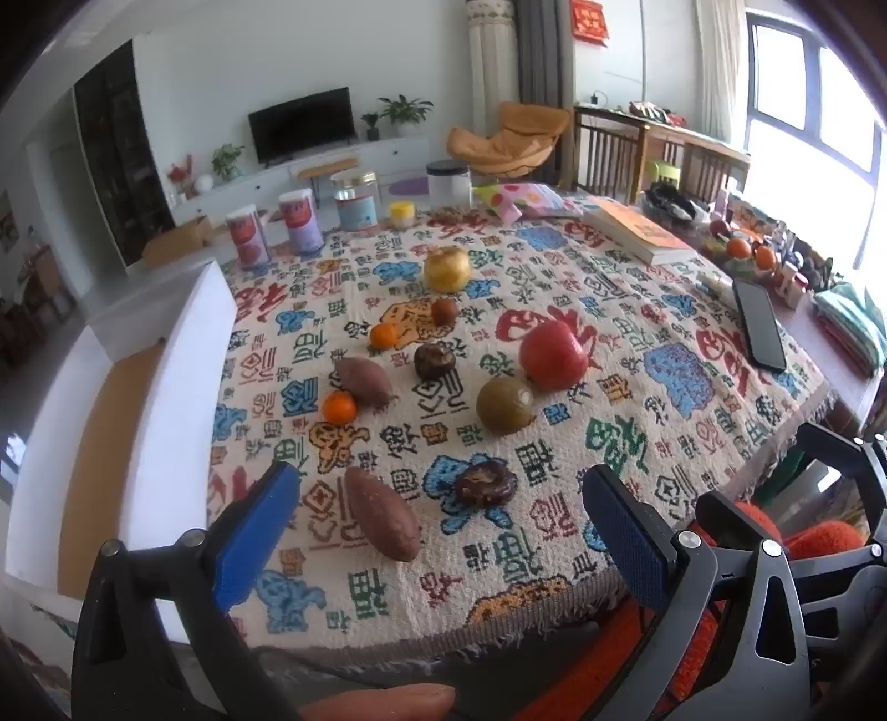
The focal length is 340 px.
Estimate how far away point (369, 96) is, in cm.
214.5
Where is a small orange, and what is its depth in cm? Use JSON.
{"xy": [340, 406], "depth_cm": 30.7}
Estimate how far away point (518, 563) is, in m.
0.217
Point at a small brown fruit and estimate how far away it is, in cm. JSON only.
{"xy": [386, 519], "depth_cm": 21.4}
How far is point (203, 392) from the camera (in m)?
0.321
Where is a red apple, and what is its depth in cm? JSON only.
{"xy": [552, 356], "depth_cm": 28.9}
